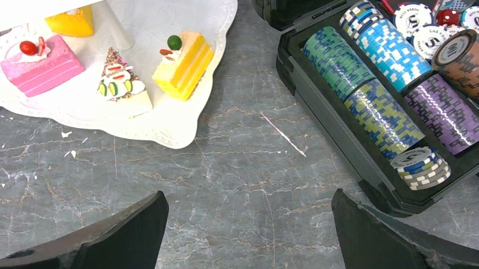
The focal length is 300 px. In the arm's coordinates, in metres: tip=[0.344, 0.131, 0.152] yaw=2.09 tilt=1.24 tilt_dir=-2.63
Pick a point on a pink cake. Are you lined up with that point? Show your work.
Pink cake: at (35, 72)
Where the gripper would land, going straight down: (248, 234)
Offset right in the picture ≈ -0.218 m
Offset up in the picture ≈ 0.157 m
Picture right, in the arm's axes = (cos(yaw), sin(yaw)) = (cos(2.09), sin(2.09)) = (-0.496, 0.868)
Picture up, in the arm's axes = (-sin(yaw), cos(yaw)) = (-0.868, -0.496)
Move = offset right * picture right + offset up * picture up = -0.218 * (-0.496, 0.868) + 0.157 * (-0.868, -0.496) = (-0.028, -0.267) m
Goal = tip + move = (0.344, 0.131) + (-0.028, -0.267) = (0.316, -0.136) m
Distance to move = sqrt((-0.028)^2 + (-0.267)^2) = 0.268 m
Lined up (within 0.02 m)? 0.268 >= 0.02, so no
